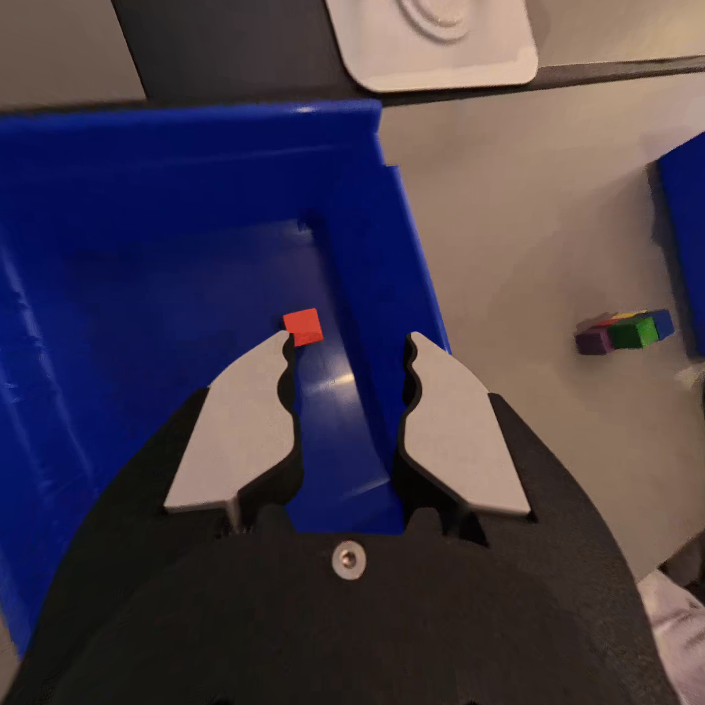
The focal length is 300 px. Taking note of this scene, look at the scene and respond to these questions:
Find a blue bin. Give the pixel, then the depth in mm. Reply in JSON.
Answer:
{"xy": [183, 236], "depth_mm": 218}

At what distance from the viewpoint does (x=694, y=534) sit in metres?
0.382

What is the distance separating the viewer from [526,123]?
31.9 cm

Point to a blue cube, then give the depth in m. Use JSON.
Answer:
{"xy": [664, 324], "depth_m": 0.299}

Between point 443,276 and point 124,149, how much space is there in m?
0.245

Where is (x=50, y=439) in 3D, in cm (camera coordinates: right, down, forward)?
(-14.6, 4.2, 14.3)

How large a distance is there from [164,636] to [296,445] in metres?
0.038

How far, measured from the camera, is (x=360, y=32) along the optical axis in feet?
0.863

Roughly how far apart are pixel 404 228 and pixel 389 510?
22.8cm

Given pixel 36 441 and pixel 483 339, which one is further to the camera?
pixel 483 339

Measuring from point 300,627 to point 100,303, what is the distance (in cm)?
24.4

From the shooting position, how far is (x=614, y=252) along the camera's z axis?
351 mm

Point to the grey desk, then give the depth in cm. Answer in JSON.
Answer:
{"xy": [515, 228], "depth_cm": 31.1}

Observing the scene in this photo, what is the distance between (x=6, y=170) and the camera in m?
0.127

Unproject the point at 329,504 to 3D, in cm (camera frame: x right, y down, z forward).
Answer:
(-1.9, 12.7, 24.7)

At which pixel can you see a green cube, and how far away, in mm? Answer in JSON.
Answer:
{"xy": [635, 333], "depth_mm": 292}

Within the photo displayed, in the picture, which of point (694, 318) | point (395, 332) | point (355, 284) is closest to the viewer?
point (395, 332)

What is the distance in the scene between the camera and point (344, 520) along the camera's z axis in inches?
9.81

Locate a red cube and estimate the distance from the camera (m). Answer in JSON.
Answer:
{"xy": [303, 326], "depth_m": 0.218}

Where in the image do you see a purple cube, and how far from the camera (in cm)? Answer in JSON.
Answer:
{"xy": [593, 341], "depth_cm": 31.7}

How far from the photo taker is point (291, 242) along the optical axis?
24.4 cm

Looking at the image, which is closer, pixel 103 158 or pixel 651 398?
pixel 103 158

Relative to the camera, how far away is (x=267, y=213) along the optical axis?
0.224 meters
